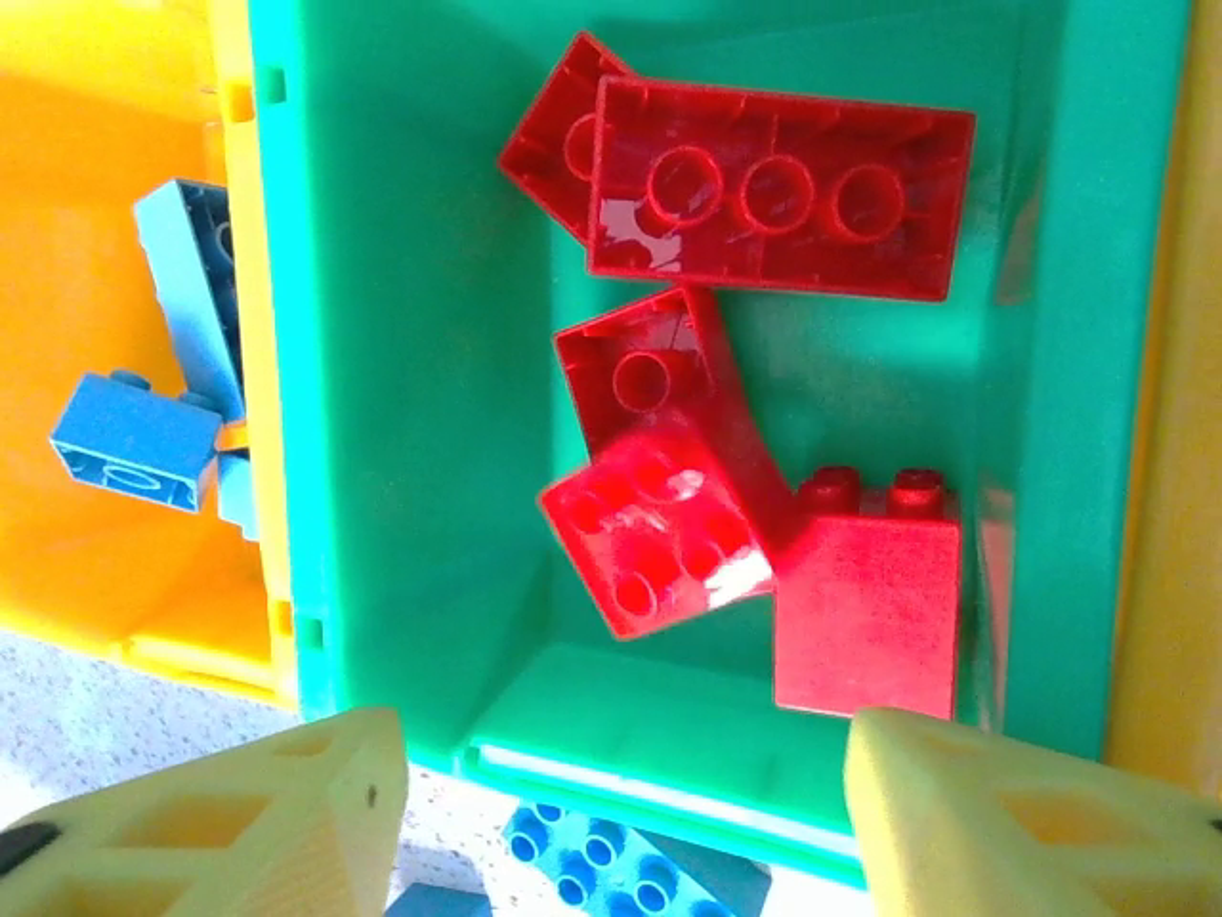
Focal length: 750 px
Question: Rotating the image by a half turn, which half holds the blue brick near <128, 440>, left or right?
Answer: Right.

Question: Would the test x < width / 2 evaluate to true for the blue brick near <128, 440>?
Answer: Yes.

